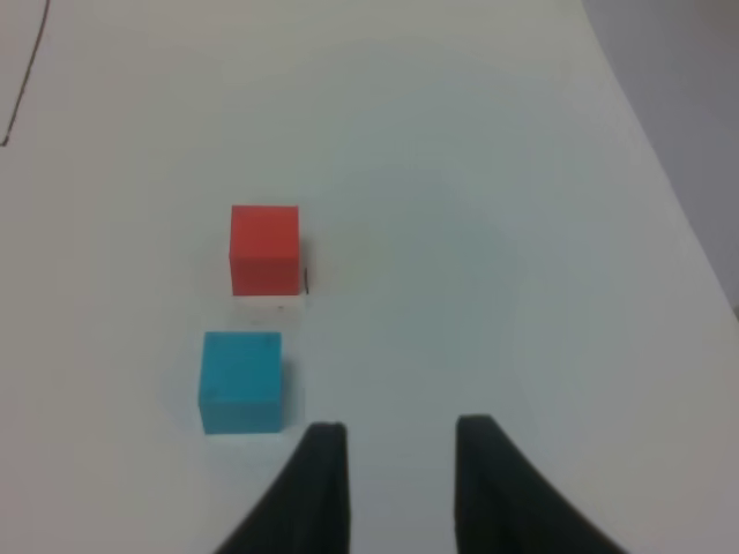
Does the gripper undershoot the cyan-blue cube at (240, 382) with its fingertips when it advances 14 cm in its pointing direction?
=> yes
Does a leftward translation of the gripper move it toward the cyan-blue cube at (240, 382)?
=> yes
Can you confirm whether the red cube at (263, 245) is to the right of the gripper?
=> no
Compared with the cyan-blue cube at (240, 382), is the red cube at (263, 245) down or up in the picture?
=> up
